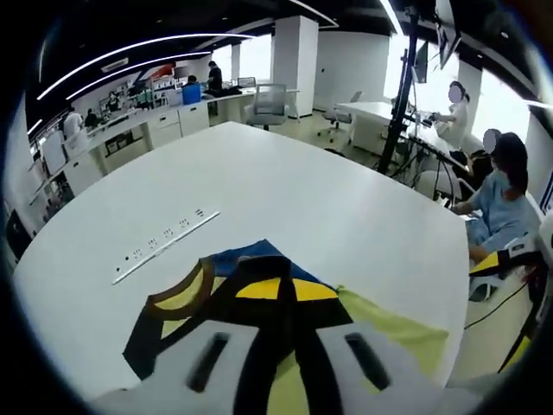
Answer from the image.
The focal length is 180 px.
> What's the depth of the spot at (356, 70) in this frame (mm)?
about 3269 mm
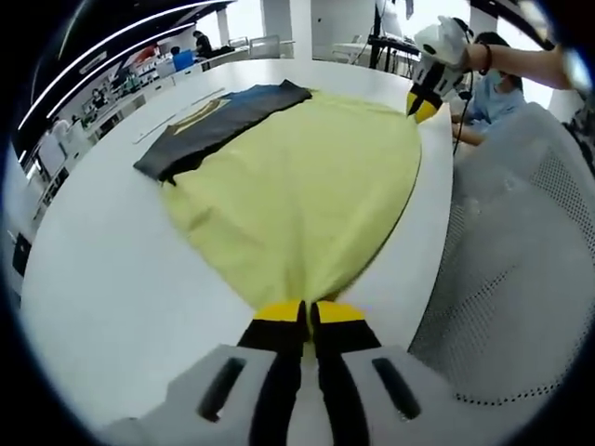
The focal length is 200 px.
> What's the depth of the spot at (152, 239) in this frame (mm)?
about 154 mm
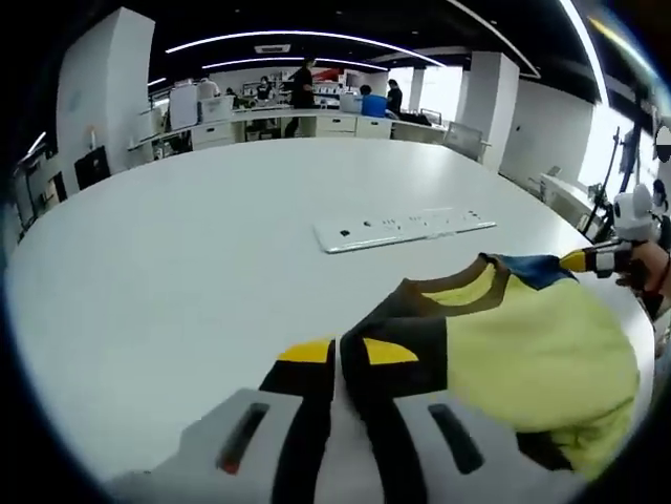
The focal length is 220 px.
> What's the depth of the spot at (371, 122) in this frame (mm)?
about 1952 mm
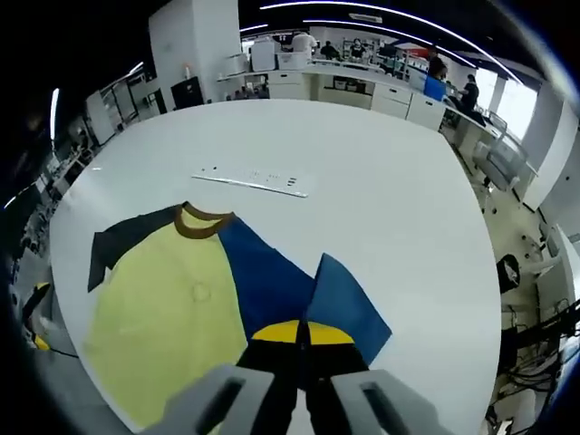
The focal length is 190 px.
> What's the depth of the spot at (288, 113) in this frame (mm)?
about 609 mm
